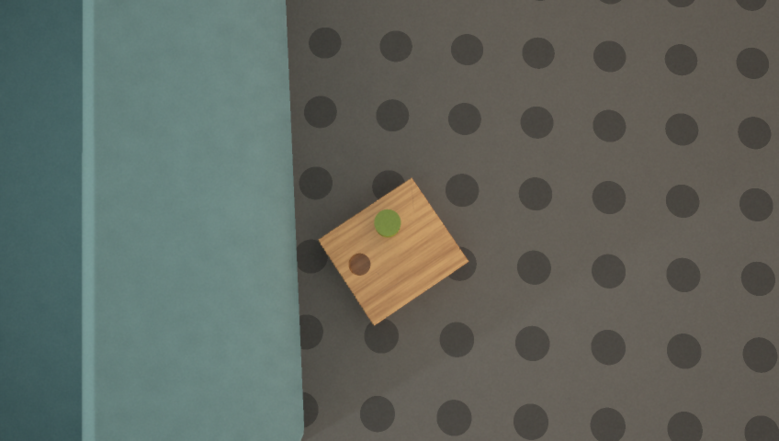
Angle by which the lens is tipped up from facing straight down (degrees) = 6°
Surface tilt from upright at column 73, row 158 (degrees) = 90°
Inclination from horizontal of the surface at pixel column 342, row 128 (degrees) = 0°
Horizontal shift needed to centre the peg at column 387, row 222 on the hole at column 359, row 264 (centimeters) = 3 centimetres
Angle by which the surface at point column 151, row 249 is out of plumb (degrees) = 0°
